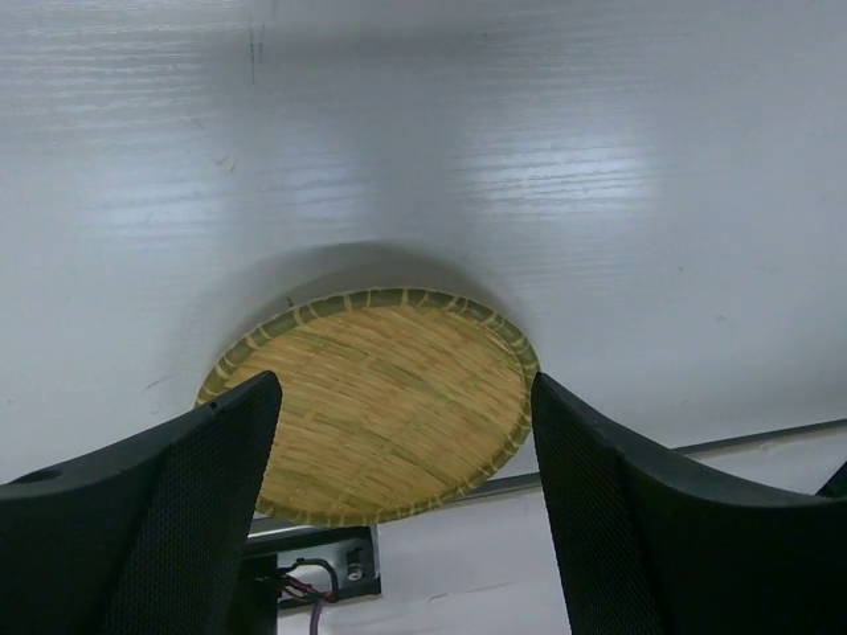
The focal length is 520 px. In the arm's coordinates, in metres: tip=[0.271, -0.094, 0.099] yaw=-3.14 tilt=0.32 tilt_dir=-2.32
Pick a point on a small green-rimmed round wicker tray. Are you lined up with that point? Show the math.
Small green-rimmed round wicker tray: pixel (406, 382)
Spot straight below the gripper: (363, 236)
Error right in the picture ~ 0.017 m
Error up in the picture ~ -0.082 m
Picture right, in the arm's axes = (cos(yaw), sin(yaw)) = (cos(-3.14), sin(-3.14)) = (-1.000, -0.002)
Picture up, in the arm's axes = (-sin(yaw), cos(yaw)) = (0.002, -1.000)
Move = error right * picture right + error up * picture up = 0.017 * (-1.000, -0.002) + (-0.082) * (0.002, -1.000) = (-0.017, 0.082) m
Target = tip + move = (0.271, -0.094) + (-0.017, 0.082) = (0.254, -0.012) m
Length of the move = sqrt((-0.017)**2 + 0.082**2) = 0.084 m
Lined up (within 0.02 m)? 0.084 >= 0.02, so no
